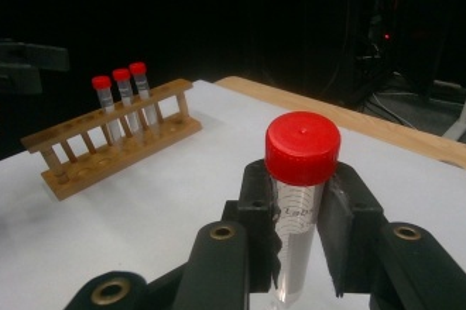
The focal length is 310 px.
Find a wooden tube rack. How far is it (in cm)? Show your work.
Location: (72, 175)
Edges: (48, 166), (187, 113)
Apparent size = √((187 - 48)² + (166 - 113)²) = 149 px
Real size ≈ 21.8 cm
Depth = focal length × real size / apparent size = 310 × 21.8 / 149 = 45.4 cm
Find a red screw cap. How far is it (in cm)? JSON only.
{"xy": [302, 138], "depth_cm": 7.3}
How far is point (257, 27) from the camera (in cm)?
164.5
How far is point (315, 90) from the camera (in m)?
1.74
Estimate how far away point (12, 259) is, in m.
0.34
